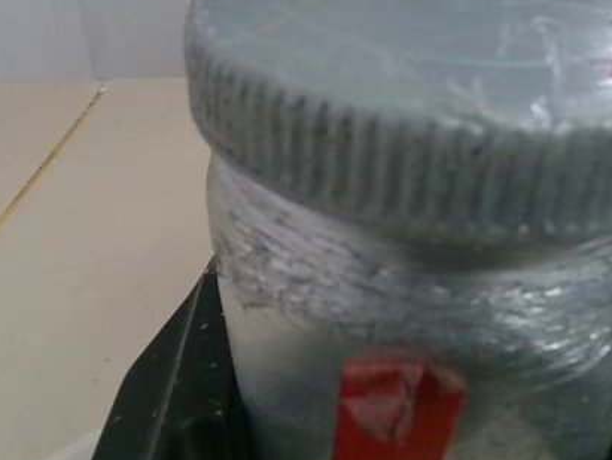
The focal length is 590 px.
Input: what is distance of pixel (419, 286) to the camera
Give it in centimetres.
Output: about 5.4cm
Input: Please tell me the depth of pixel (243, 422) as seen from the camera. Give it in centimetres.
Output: about 6.5cm
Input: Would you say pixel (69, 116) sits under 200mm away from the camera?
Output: no
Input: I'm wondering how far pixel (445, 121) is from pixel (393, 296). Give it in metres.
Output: about 0.017m
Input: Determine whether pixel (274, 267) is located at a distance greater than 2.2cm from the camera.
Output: yes
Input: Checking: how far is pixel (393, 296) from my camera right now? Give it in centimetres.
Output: about 5.4cm
